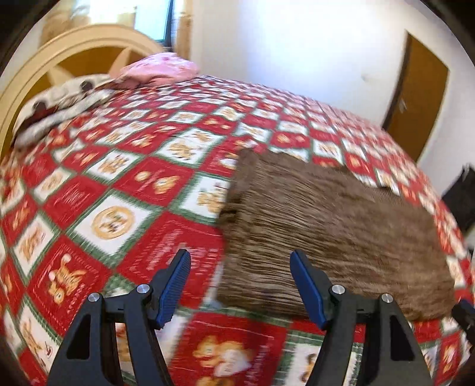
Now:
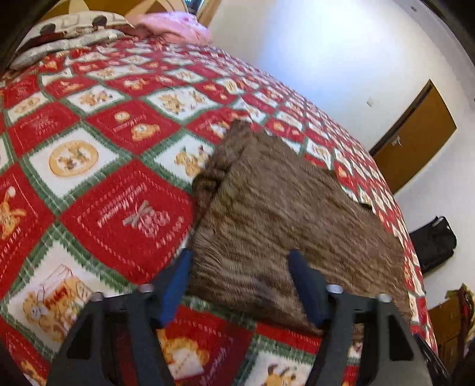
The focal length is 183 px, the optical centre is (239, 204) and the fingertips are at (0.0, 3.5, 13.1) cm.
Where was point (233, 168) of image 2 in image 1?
[244, 197]
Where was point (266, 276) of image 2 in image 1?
[291, 280]
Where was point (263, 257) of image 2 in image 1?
[286, 264]
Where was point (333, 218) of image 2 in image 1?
[350, 212]
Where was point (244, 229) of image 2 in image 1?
[265, 246]
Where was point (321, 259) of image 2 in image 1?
[341, 254]
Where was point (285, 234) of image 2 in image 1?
[302, 240]
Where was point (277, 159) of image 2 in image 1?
[284, 173]
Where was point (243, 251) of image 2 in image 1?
[267, 264]
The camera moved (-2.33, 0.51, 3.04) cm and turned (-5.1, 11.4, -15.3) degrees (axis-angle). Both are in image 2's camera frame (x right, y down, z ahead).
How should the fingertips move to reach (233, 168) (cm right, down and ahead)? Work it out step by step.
Match in image 1: (244, 197)
Lens distortion: small
With the camera's turn undone = (244, 197) rotated by (5.1, -11.4, 15.3) degrees = (212, 177)
Shift in x = 212 - 233 = -21 px
Pixels from centre = 212 - 239 = -27 px
Depth = (focal length * move right - pixels from centre * move ahead) / shift = (183 * (-2.33) - (-27) * 3.04) / (-21) = (-426.39 - (-82.08)) / (-21) = -344.31 / (-21) = 16.4 cm
Right of the camera = (x - centre x) * depth / focal length = (233 - 239) * 16.4 / 183 = -0.5 cm
Down from the camera = (y - centre y) * depth / focal length = (168 - 204) * 16.4 / 183 = -3.2 cm
From the fingertips = (right, down, depth) - fingertips = (-0.5, -3.2, 16.4) - (0.0, 3.5, 13.1) = (-0.5, -6.7, 3.3) cm
Would closing now pinch that exact spot? no
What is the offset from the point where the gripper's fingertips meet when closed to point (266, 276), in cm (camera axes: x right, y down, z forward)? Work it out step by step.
Match in image 1: (291, 280)
Lens distortion: small
With the camera's turn undone = (291, 280) rotated by (5.1, -11.4, 15.3) degrees = (234, 266)
Shift in x = 234 - 266 = -32 px
Pixels from centre = 234 - 239 = -5 px
Depth = (focal length * move right - pixels from centre * move ahead) / shift = (183 * (-2.33) - (-5) * 3.04) / (-32) = (-426.39 - (-15.2)) / (-32) = -411.19 / (-32) = 12.8 cm
Right of the camera ≈ 2.0 cm
Down from the camera ≈ 5.3 cm
From the fingertips = (right, down, depth) - fingertips = (2.0, 5.3, 12.8) - (0.0, 3.5, 13.1) = (2.0, 1.8, -0.3) cm
Would closing now pinch that exact spot? maybe
